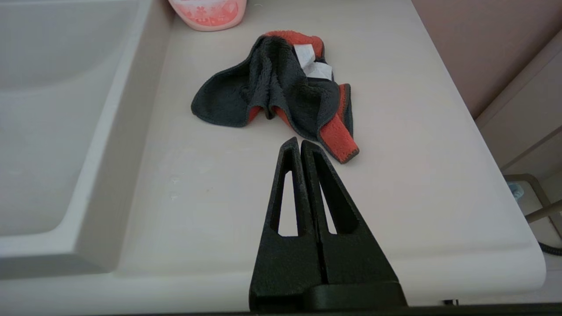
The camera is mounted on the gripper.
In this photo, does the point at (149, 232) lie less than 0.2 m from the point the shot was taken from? no
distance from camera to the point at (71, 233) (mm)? approx. 211 mm
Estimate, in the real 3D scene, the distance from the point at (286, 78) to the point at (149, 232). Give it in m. approx. 0.212 m
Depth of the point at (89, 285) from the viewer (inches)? approx. 9.5 in
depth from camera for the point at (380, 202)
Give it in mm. approx. 271 mm
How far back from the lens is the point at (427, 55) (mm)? approx. 368 mm
